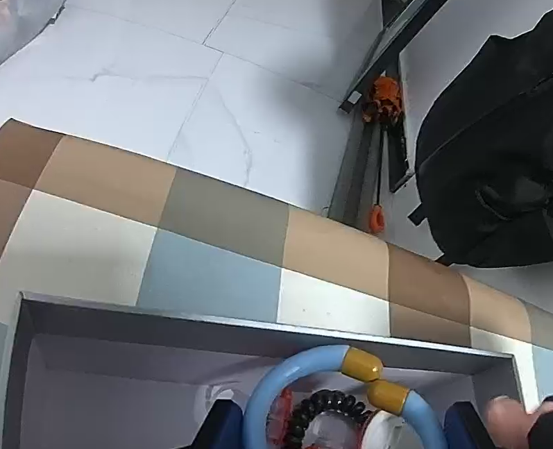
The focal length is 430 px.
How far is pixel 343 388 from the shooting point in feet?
0.55

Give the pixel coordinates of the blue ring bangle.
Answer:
(259, 447)

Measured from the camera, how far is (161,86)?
0.87 meters

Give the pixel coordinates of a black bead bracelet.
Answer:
(319, 405)

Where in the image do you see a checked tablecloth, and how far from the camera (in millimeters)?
(231, 229), 208 millimeters

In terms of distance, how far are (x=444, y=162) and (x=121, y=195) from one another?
16.16 inches

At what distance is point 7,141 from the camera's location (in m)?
0.18

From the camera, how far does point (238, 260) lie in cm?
20.0

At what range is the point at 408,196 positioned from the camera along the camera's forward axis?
858 mm

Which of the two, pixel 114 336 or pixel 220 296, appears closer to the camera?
pixel 114 336

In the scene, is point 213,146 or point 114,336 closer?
point 114,336

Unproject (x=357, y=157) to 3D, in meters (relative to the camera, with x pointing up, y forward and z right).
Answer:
(0.155, 0.948, 0.178)

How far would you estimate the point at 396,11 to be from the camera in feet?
5.45

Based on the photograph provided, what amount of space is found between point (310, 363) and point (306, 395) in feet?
0.21

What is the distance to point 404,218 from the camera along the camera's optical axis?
2.733 feet

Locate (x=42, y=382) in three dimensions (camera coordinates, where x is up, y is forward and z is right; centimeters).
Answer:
(-5.2, 13.1, -8.7)

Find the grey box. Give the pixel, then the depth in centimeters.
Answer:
[16, 388], 8.9 centimeters

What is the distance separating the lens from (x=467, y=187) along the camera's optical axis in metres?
0.45

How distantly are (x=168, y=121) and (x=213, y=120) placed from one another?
0.10 metres

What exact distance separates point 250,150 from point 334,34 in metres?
0.70

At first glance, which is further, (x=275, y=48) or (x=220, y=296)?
(x=275, y=48)
